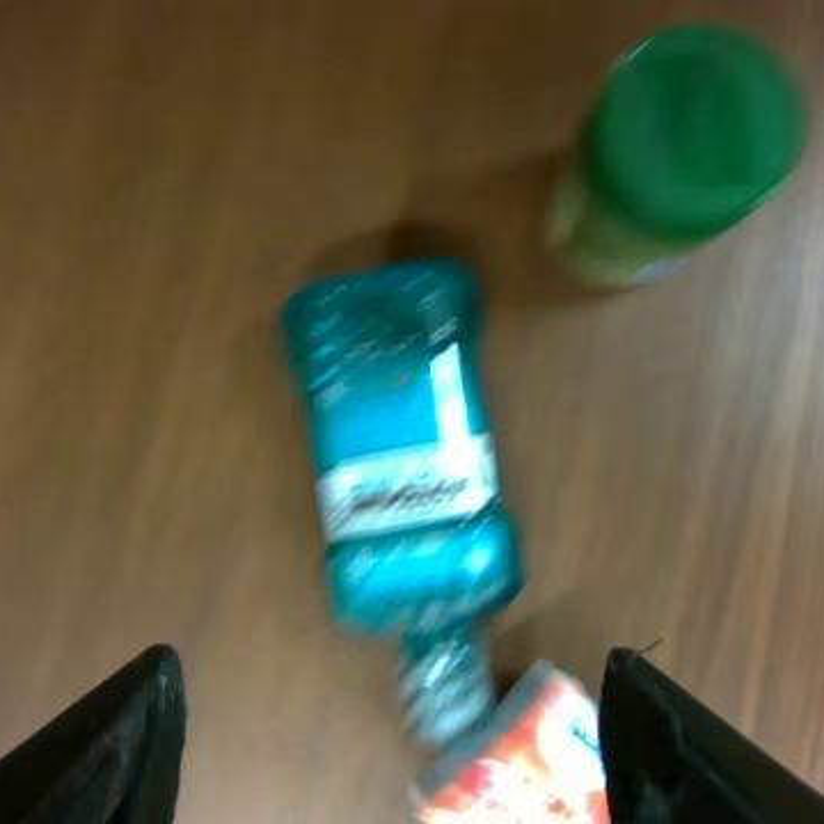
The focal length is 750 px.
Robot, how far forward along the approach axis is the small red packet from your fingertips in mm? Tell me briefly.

106 mm from the fingertips.

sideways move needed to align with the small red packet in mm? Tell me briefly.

It comes to 43 mm right.

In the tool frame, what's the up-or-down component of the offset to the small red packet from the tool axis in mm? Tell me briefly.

147 mm down.

